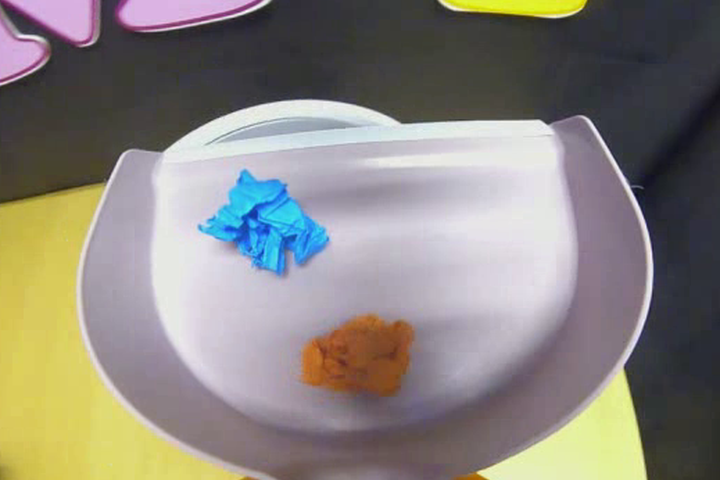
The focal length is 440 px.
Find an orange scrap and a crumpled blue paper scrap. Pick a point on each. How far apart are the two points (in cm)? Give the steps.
Orange scrap: at (360, 353), depth ≈ 15.0 cm
Crumpled blue paper scrap: at (267, 221), depth ≈ 16.5 cm
Gap in the image plane ≈ 6.4 cm
Depth gap = 16.5 - 15.0 = 1.5 cm
Distance = √(gap in the image plane² + depth gap²) = √(6.4² + 1.5²) = 6.6 cm
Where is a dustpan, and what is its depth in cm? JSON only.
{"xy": [371, 268], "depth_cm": 16.3}
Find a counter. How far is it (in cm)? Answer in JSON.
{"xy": [22, 391], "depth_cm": 44.4}
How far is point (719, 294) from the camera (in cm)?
47.0
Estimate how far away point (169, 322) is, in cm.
15.8
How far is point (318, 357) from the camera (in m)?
0.150
